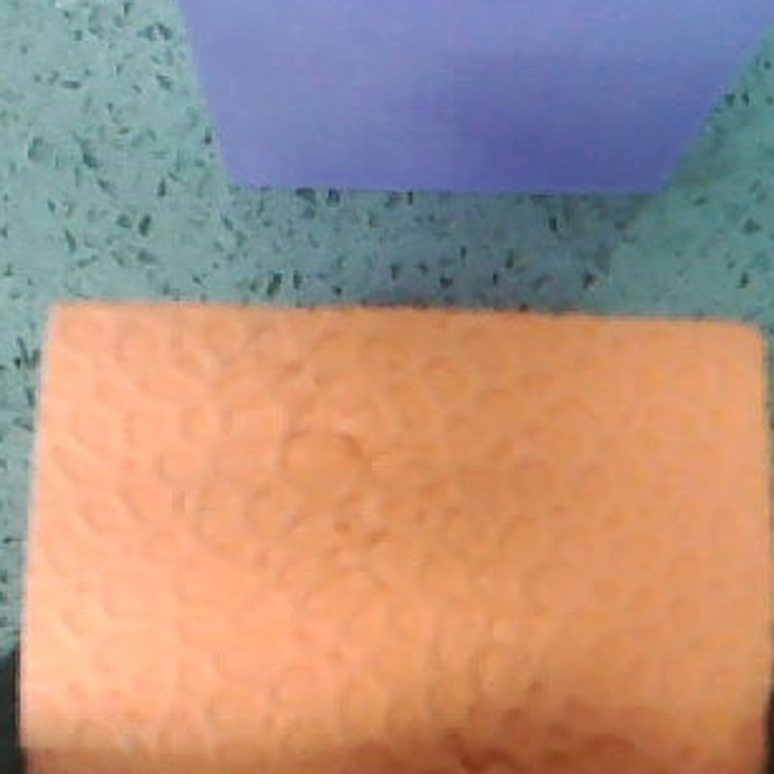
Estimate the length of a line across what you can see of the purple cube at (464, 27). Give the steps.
Physical span ≈ 5.9 cm
Endpoints: (188, 27), (767, 27)
Span in the image = 767 − 188 = 579 px
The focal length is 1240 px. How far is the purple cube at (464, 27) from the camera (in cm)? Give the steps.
Depth = focal length × physical span / span in the image = 1240 × 5.9 / 579 = 12.6 cm
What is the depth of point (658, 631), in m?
0.098
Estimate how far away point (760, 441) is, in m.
0.102
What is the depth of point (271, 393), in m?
0.100
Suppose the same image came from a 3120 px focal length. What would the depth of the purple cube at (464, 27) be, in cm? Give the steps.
Depth = focal length × physical span / span in the image = 3120 × 5.9 / 579 = 31.8 cm
